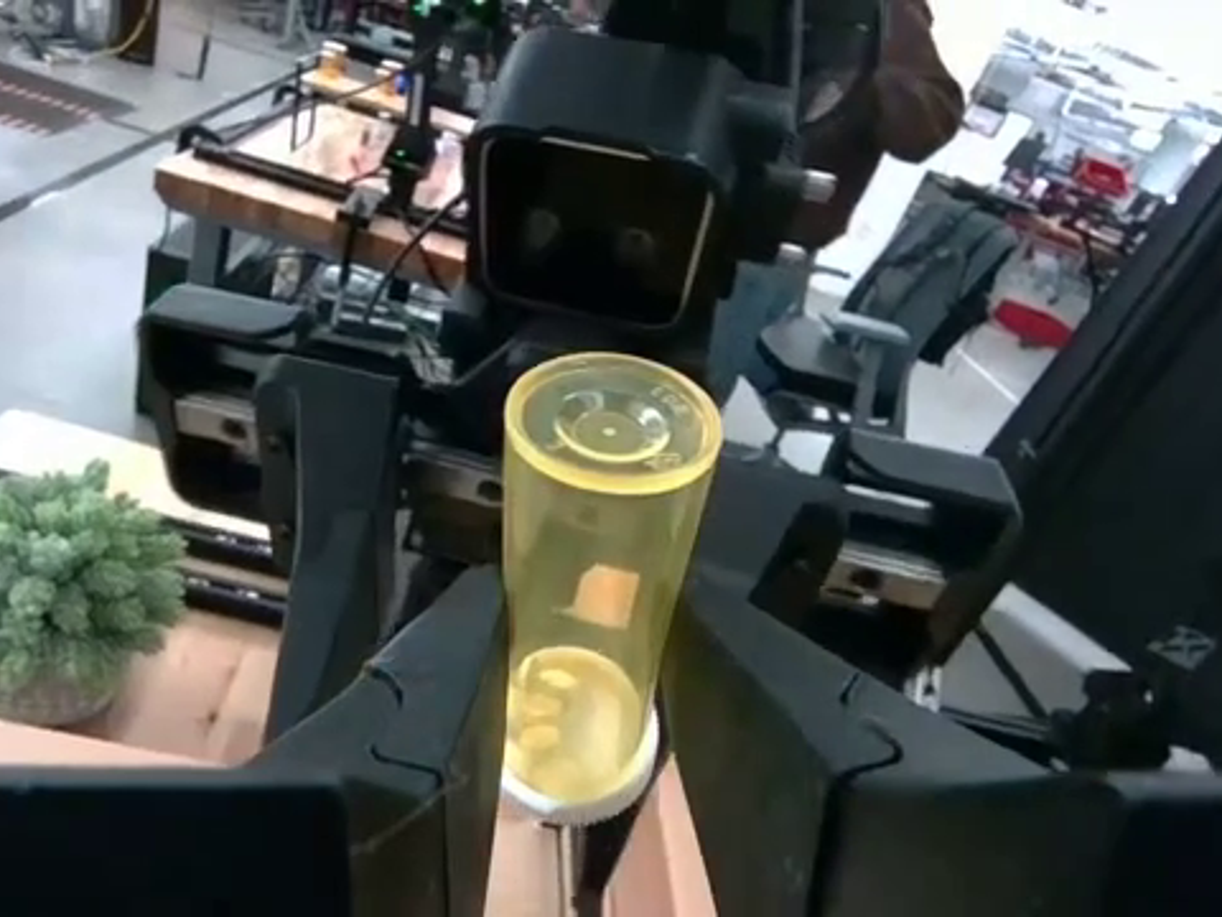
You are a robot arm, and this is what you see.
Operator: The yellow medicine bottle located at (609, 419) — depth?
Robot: 9.0cm.
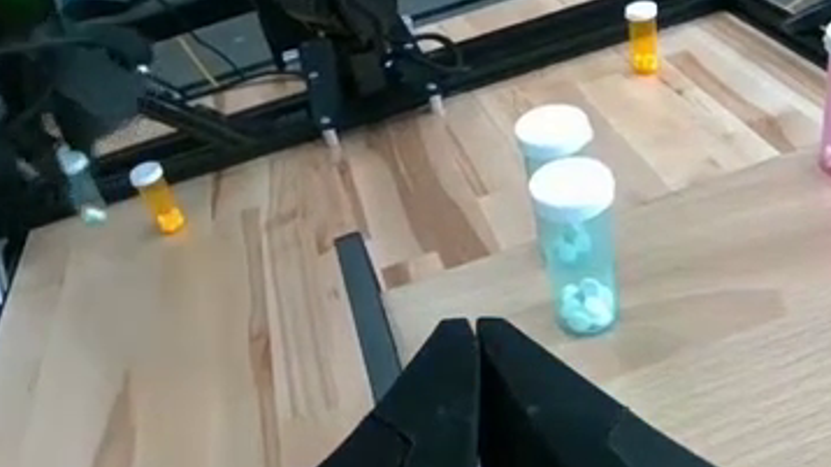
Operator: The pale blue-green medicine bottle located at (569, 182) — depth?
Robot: 24.3cm.
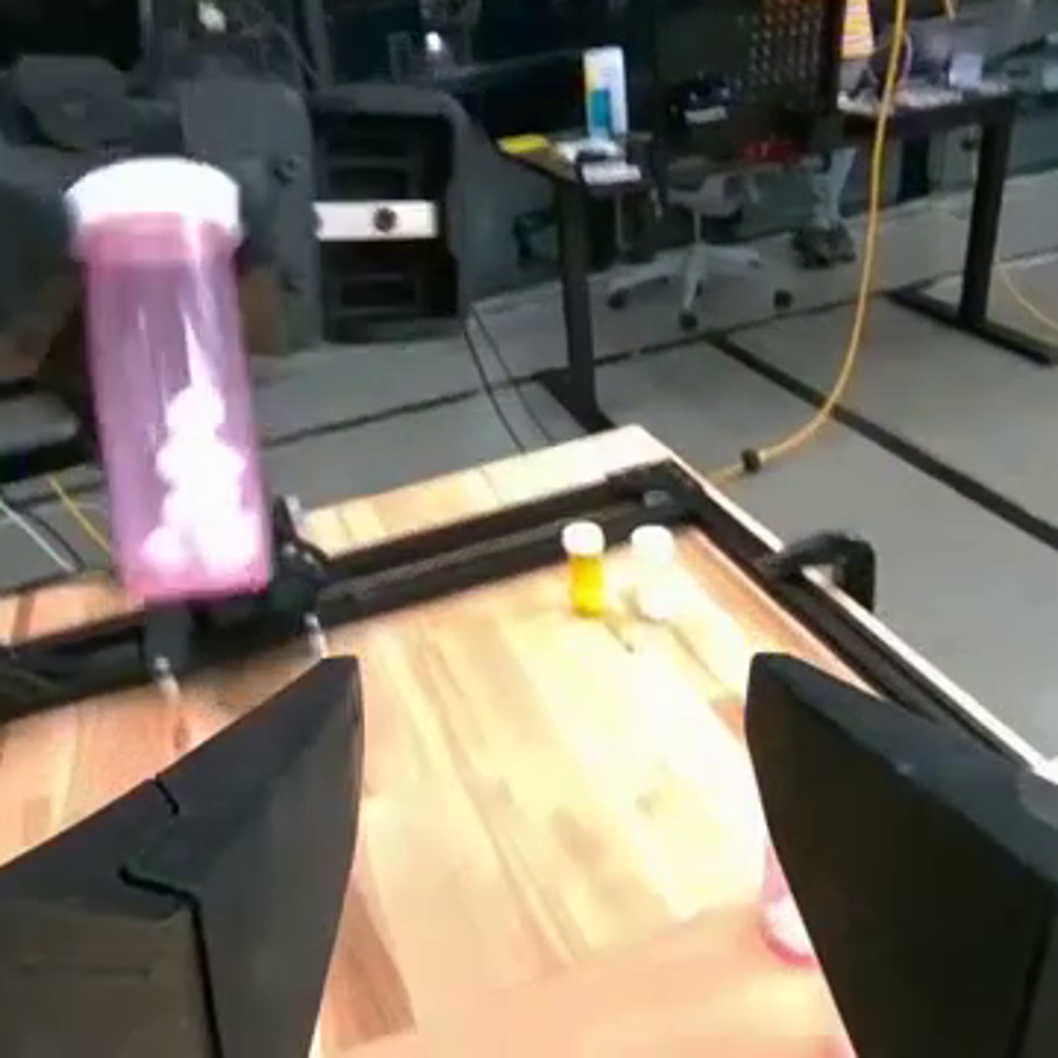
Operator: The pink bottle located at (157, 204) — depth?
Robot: 14.4cm.
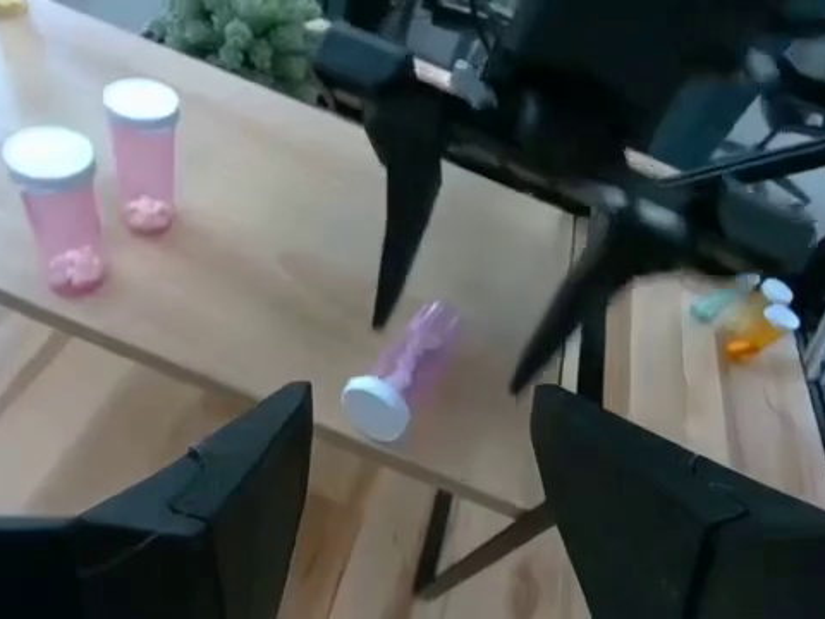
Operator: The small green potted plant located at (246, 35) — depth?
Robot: 42.1cm.
